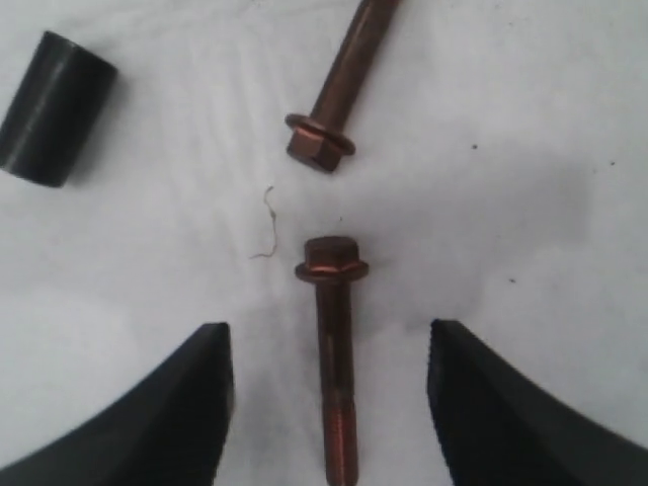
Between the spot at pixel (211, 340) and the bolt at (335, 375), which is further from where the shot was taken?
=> bolt at (335, 375)
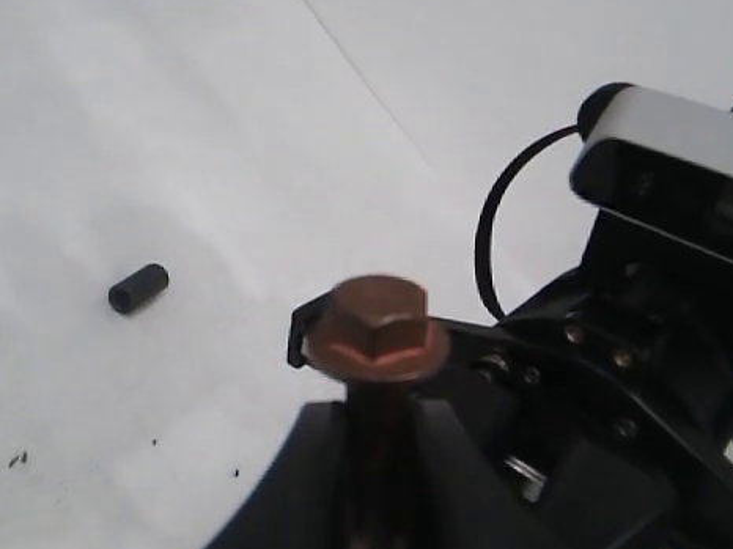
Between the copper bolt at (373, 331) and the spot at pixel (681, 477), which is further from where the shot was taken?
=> spot at pixel (681, 477)
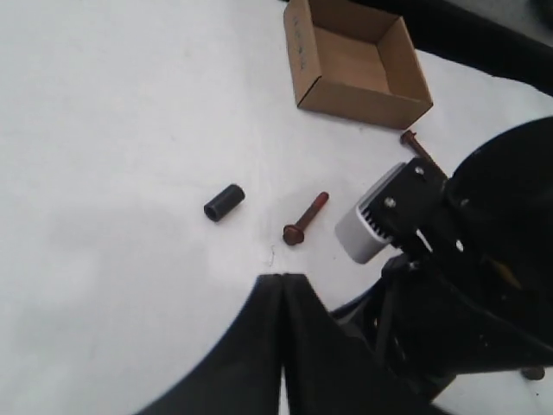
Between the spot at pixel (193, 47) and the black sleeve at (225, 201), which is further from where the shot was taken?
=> spot at pixel (193, 47)
